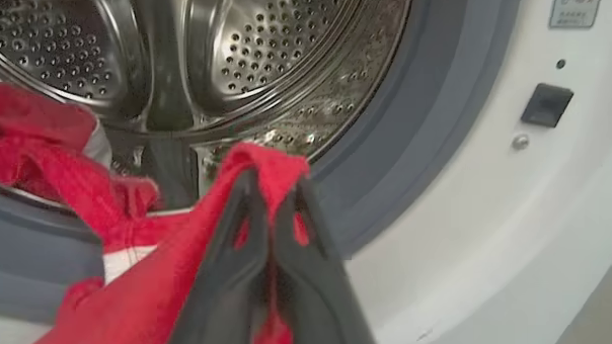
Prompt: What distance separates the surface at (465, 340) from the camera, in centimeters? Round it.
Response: approx. 32 centimeters

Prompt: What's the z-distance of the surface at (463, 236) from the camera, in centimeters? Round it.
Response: approx. 29 centimeters

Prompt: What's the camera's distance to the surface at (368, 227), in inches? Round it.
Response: approx. 11 inches

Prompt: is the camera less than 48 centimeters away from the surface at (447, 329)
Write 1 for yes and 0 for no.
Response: 1

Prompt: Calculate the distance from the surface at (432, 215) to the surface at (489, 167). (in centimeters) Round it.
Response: approx. 4 centimeters

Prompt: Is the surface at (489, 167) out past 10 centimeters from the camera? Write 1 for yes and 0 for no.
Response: 1

